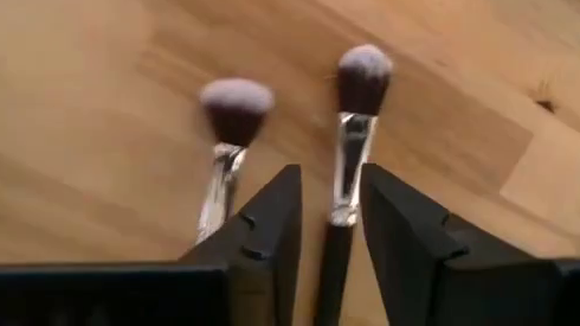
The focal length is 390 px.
Q: As pictured, are the gripper fingers to the left or the right of the silver ferrule seen at (355, 123)?
A: left
Q: To get to the brush seen at (366, 65), does the silver ferrule seen at (355, 123) need to travel up or down in the frame?
A: up
Q: Going sideways, which direction moves the gripper toward the brush seen at (366, 65): right or left?
A: right
